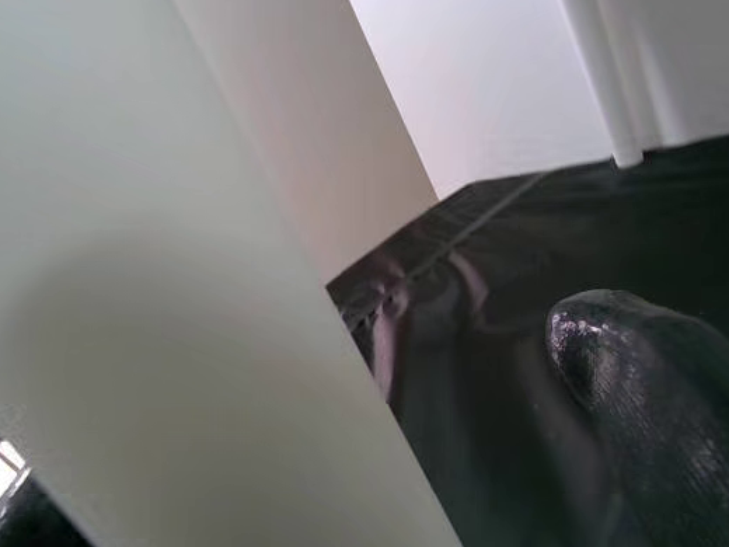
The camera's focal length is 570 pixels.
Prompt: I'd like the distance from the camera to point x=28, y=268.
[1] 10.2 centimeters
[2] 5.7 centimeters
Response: [2]

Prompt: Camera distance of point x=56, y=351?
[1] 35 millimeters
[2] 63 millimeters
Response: [2]

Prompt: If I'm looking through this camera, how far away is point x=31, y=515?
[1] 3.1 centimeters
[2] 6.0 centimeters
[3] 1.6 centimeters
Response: [2]

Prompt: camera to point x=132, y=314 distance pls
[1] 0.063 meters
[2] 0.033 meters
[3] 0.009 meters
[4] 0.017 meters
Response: [1]

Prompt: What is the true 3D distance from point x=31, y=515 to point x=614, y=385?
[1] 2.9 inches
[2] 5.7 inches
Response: [1]

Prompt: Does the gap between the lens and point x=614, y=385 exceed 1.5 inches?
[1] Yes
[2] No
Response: [1]

